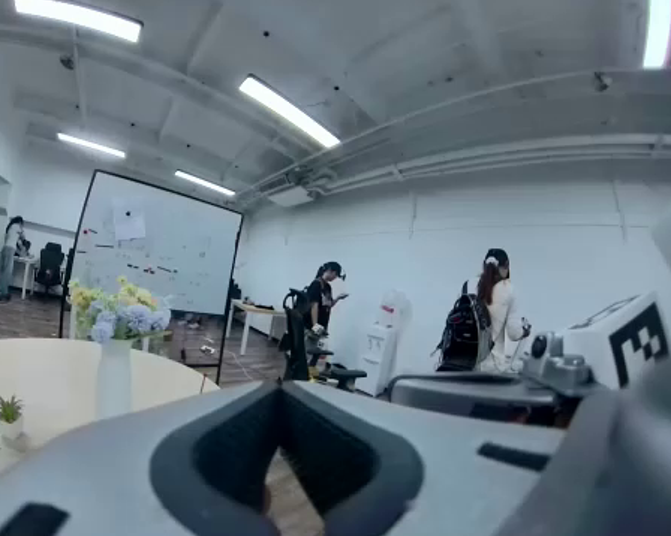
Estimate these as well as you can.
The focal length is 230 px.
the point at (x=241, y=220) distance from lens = 1.7 m.
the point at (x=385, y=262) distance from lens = 3.2 m.
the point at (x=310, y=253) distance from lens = 4.0 m.
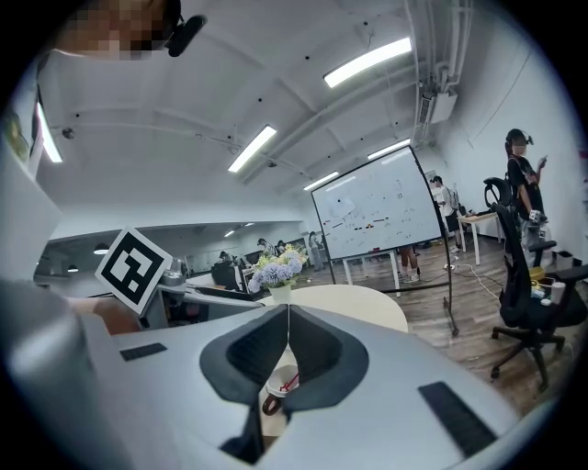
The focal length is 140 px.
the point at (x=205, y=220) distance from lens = 2.9 m.
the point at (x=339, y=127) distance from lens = 2.6 m.
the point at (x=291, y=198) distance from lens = 5.3 m.
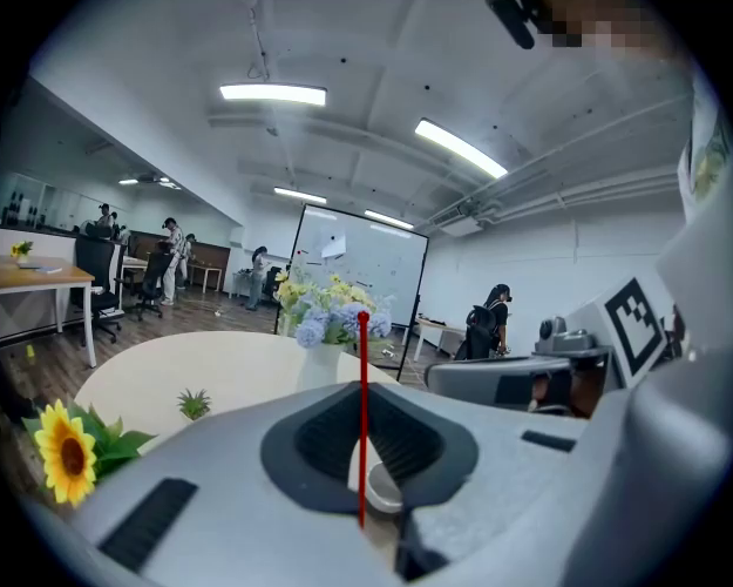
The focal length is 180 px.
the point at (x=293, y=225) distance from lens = 4.4 m.
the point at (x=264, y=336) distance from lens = 0.8 m.
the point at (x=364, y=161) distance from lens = 2.9 m.
